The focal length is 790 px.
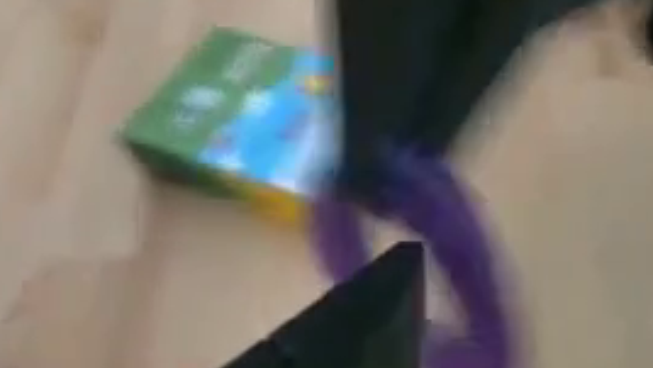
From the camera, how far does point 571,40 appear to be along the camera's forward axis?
379 millimetres

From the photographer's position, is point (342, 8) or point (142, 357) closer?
point (342, 8)

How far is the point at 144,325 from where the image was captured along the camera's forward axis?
328 mm

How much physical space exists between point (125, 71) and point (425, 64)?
12.49 inches

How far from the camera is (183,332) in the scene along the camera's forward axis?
0.322 m

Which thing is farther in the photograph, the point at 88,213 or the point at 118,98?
the point at 118,98

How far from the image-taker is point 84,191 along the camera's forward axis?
0.376 m

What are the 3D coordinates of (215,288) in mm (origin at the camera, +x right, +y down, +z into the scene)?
(-42, 41, 331)

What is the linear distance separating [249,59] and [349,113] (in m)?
0.252

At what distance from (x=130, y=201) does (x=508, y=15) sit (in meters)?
0.265

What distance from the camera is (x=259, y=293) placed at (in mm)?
326

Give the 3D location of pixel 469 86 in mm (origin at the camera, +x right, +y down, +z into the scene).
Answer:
(24, -16, 130)

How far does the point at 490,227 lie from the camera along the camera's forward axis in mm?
323

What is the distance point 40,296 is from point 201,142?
0.087 metres

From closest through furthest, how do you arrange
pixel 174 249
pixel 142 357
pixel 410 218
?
pixel 410 218 → pixel 142 357 → pixel 174 249

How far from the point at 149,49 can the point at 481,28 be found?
322 millimetres

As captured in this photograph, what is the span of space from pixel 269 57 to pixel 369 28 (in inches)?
9.75

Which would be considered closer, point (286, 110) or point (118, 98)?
point (286, 110)

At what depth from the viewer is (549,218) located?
319 mm

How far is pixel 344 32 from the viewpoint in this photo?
0.127 meters

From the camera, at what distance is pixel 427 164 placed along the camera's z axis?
12.7 centimetres

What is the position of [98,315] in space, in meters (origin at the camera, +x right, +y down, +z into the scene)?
(-0.086, 0.051, 0.334)

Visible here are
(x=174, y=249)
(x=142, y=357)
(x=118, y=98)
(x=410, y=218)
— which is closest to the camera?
(x=410, y=218)
